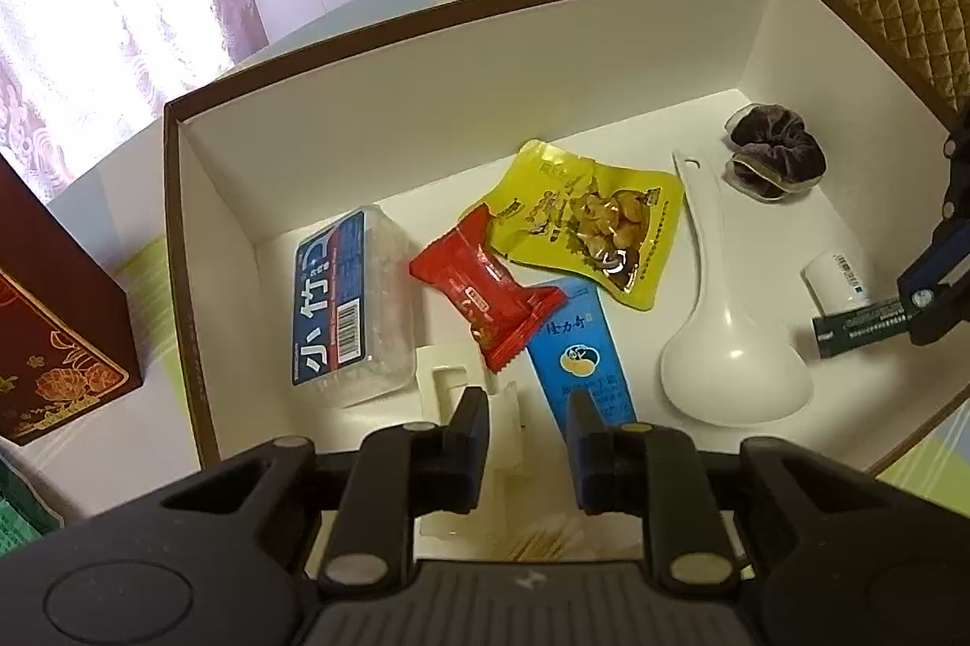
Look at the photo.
Question: Length of the yellow pouch? (in inches) Round it. Leave out the unit.
Answer: 4

Question: What's the camera depth reading for the brown box near (x=50, y=330)? (in inches) Round it. Leave out the unit.
Answer: 8

